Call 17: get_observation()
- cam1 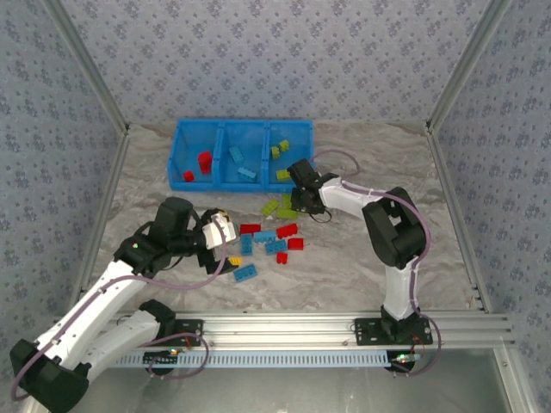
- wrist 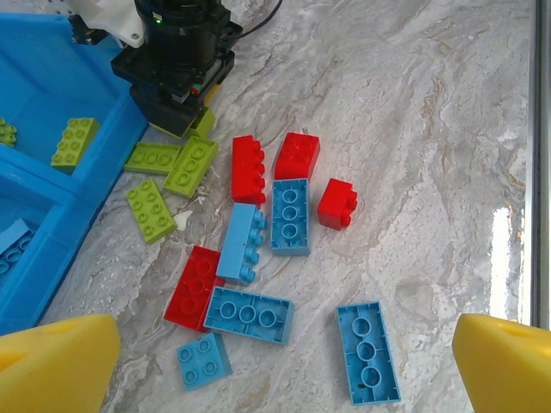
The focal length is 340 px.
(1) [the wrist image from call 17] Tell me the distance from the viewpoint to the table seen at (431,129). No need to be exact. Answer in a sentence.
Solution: The photo places the table seen at (431,129) at a depth of 32 cm.
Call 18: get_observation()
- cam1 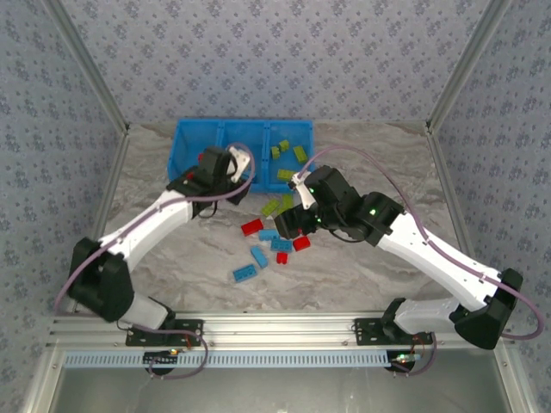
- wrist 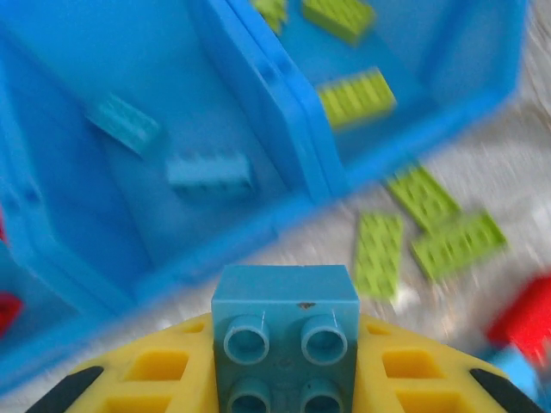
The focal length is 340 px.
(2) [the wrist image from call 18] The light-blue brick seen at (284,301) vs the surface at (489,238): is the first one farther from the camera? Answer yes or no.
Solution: No.
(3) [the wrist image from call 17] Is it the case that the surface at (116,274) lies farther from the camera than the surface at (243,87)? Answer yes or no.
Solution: No.
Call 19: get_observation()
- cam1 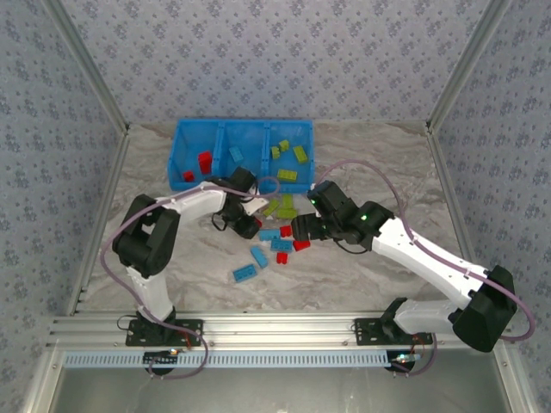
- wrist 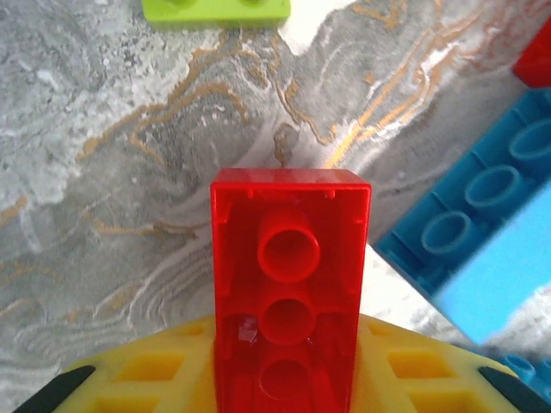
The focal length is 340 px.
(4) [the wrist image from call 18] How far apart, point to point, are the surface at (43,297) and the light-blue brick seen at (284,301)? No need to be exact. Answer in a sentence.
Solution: The estimated distance from the light-blue brick seen at (284,301) to the surface at (43,297) is 28 cm.
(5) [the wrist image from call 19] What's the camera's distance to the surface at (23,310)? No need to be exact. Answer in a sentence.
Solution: The depth of the surface at (23,310) is 9 cm.
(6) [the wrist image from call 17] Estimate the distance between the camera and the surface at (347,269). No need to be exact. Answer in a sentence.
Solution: The surface at (347,269) lies at roughly 28 cm from the camera.
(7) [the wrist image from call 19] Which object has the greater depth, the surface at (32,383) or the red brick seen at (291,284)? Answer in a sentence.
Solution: From the camera's viewpoint, the farther of the surface at (32,383) and the red brick seen at (291,284) is the surface at (32,383).
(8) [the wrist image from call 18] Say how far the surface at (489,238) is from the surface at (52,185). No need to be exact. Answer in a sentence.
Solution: Measured in 3D, the distance from the surface at (489,238) to the surface at (52,185) is 29 cm.
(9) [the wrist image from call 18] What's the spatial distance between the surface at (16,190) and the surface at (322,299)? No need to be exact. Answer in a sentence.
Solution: The distance from the surface at (16,190) to the surface at (322,299) is 18 cm.
